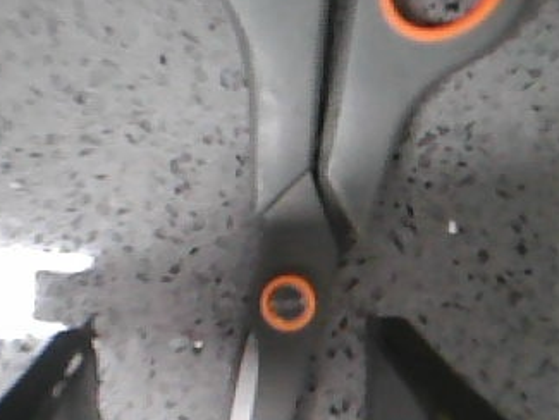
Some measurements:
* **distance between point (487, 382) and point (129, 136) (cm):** 8.6
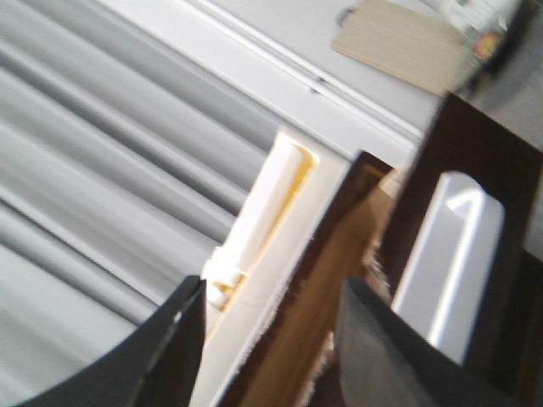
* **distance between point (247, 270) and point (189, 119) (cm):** 78.4
